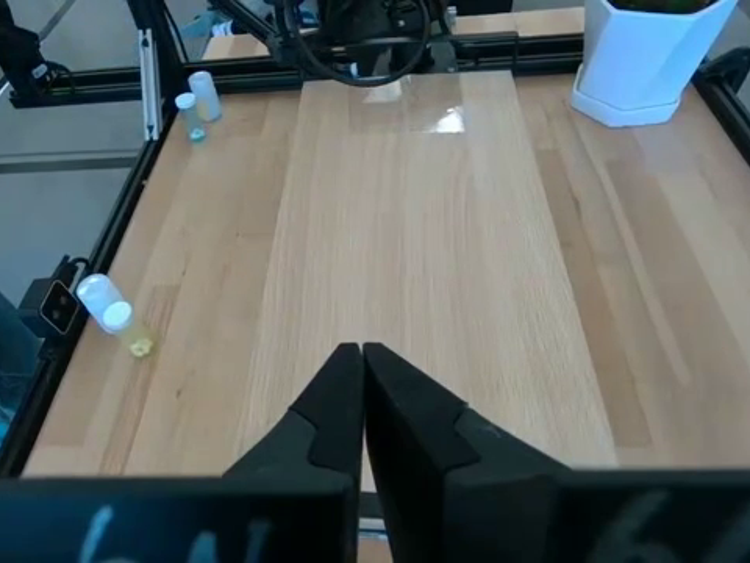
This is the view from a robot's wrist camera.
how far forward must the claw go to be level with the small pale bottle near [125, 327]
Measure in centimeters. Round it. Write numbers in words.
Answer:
thirty-two centimetres
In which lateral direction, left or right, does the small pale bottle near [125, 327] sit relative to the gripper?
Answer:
left
